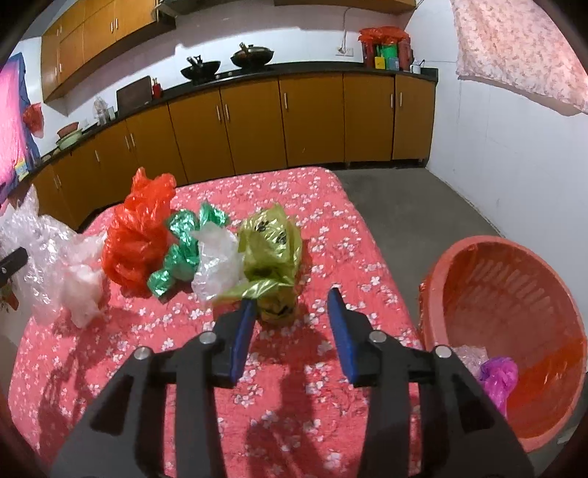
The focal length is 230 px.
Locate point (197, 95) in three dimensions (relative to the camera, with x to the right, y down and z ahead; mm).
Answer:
(-615, -935, 1153)

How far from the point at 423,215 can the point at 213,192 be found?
3.739 feet

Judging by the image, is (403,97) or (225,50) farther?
(225,50)

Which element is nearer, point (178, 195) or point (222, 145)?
point (178, 195)

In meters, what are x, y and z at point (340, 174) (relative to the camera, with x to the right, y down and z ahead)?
(0.341, -0.466, 1.549)

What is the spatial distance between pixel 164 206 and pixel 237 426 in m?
0.226

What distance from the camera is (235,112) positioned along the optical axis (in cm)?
126.6

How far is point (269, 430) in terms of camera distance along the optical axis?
10.5 cm

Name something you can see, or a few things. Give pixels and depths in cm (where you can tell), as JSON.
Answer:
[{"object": "yellow-green plastic bag", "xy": [272, 243]}, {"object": "orange slotted basket", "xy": [441, 265], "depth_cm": 19.5}, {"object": "clear wrap", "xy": [55, 257]}, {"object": "purple bag", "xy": [500, 375]}, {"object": "orange plastic bag", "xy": [136, 235], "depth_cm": 19.2}, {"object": "whitish clear bag", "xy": [217, 261]}]

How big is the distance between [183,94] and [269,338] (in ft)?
5.173

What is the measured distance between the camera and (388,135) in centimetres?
141.6

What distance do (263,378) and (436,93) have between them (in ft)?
6.275

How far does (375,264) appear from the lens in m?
0.210

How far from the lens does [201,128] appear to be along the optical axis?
130.0 cm

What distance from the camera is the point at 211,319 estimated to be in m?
0.178

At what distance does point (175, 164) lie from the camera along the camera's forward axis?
4.718 ft

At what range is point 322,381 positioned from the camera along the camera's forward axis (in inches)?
5.16
